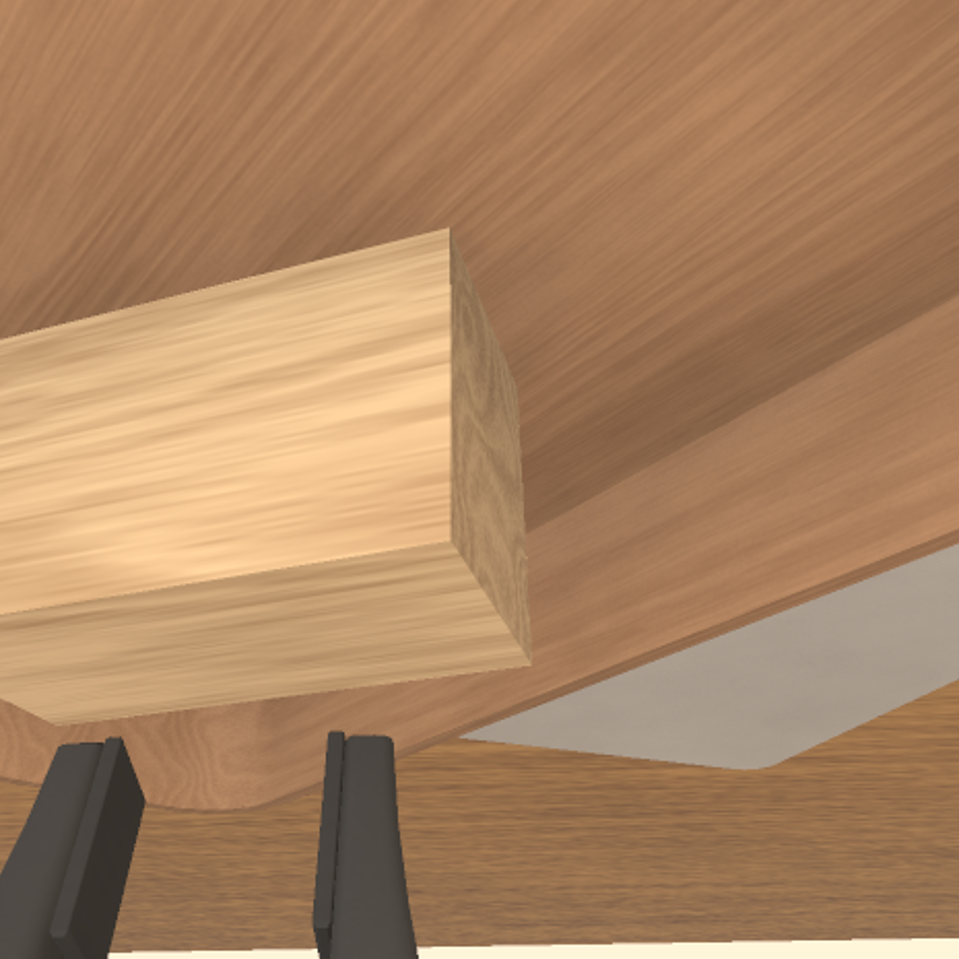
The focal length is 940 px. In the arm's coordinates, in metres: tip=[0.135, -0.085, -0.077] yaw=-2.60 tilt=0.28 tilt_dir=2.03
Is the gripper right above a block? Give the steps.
Block: pixel (229, 498)
Going straight down, the gripper lands at: (250, 636)
Error right in the picture ≈ -0.002 m
Error up in the picture ≈ 0.016 m
Picture right, in the arm's axes = (cos(yaw), sin(yaw)) = (cos(-2.60), sin(-2.60)) = (-0.857, -0.516)
Picture up, in the arm's axes = (-sin(yaw), cos(yaw)) = (0.516, -0.857)
Move = error right · picture right + error up · picture up = -0.002 · (-0.857, -0.516) + 0.016 · (0.516, -0.857) = (0.010, -0.013) m
New position = tip + move = (0.135, -0.085) + (0.010, -0.013) = (0.145, -0.098) m
Length of the move = √(0.010² + (-0.013)²) = 0.016 m
Lined up (within 0.02 m)? 0.016 < 0.02, so yes
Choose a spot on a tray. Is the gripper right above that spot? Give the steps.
Tray: pixel (634, 213)
Going straight down, the gripper lands at: (250, 636)
Error right in the picture ≈ 0.051 m
Error up in the picture ≈ 0.028 m
Picture right, in the arm's axes = (cos(yaw), sin(yaw)) = (cos(-2.60), sin(-2.60)) = (-0.857, -0.516)
Picture up, in the arm's axes = (-sin(yaw), cos(yaw)) = (0.516, -0.857)
Move = error right · picture right + error up · picture up = 0.051 · (-0.857, -0.516) + 0.028 · (0.516, -0.857) = (-0.029, -0.050) m
New position = tip + move = (0.135, -0.085) + (-0.029, -0.050) = (0.106, -0.135) m
Length of the move = √((-0.029)² + (-0.050)²) = 0.058 m
Lined up (within 0.02 m)? 0.058 ≥ 0.02, so no
